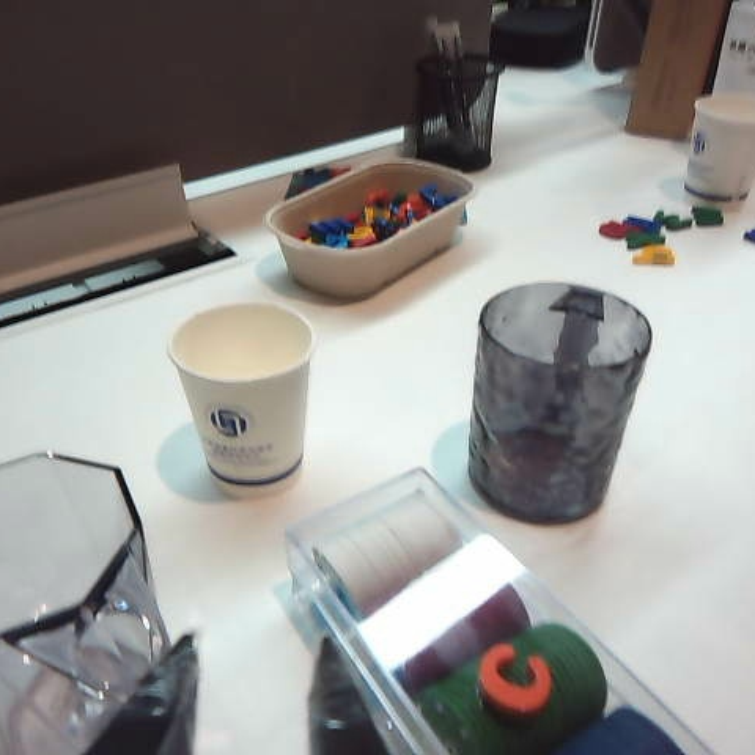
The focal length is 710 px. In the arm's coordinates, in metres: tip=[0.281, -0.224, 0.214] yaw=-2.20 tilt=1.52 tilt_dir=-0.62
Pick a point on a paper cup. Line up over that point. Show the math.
Paper cup: pixel (241, 395)
Spot straight below the gripper: below the image
Error right in the image ~ -0.040 m
Error up in the image ~ 0.215 m
Image right, in the arm's axes = (cos(yaw), sin(yaw)) = (cos(-2.20), sin(-2.20)) = (-0.589, -0.808)
Image up, in the arm's axes = (-sin(yaw), cos(yaw)) = (0.808, -0.589)
Move = error right * image right + error up * image up = -0.040 * (-0.589, -0.808) + 0.215 * (0.808, -0.589) = (0.197, -0.094) m
Target = tip + move = (0.281, -0.224) + (0.197, -0.094) = (0.478, -0.318) m
Distance to move = sqrt(0.197**2 + (-0.094)**2) = 0.218 m
Lined up already (within 0.02 m)? 0.218 >= 0.02, so no
